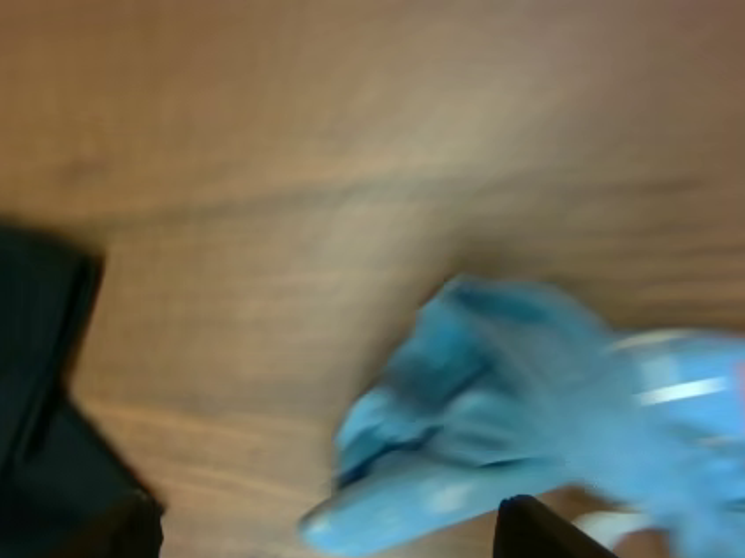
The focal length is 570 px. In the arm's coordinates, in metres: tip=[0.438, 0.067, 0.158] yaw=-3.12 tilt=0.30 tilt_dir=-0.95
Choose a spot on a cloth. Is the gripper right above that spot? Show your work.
Cloth: pixel (724, 432)
Spot straight below the gripper: (392, 324)
Error right in the picture ≈ 0.132 m
Error up in the picture ≈ -0.033 m
Picture right, in the arm's axes = (cos(yaw), sin(yaw)) = (cos(-3.12), sin(-3.12)) = (-1.000, -0.022)
Picture up, in the arm's axes = (-sin(yaw), cos(yaw)) = (0.022, -1.000)
Move = error right * picture right + error up * picture up = 0.132 * (-1.000, -0.022) + (-0.033) * (0.022, -1.000) = (-0.133, 0.030) m
Target = tip + move = (0.438, 0.067) + (-0.133, 0.030) = (0.305, 0.097) m
Length of the move = sqrt((-0.133)^2 + 0.030^2) = 0.136 m
Lined up (within 0.02 m)? 0.136 >= 0.02, so no
